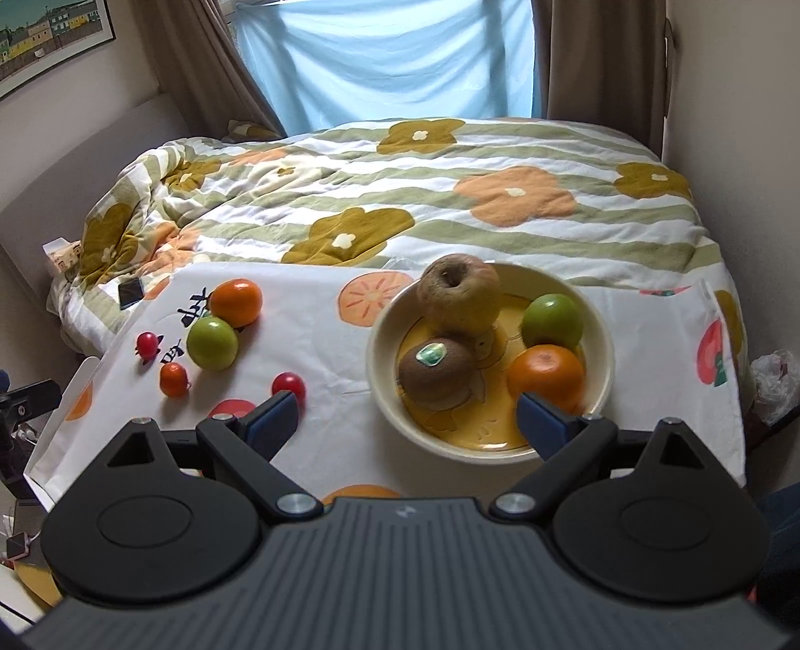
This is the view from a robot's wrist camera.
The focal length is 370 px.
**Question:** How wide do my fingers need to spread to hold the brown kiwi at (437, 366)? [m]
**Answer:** 0.06

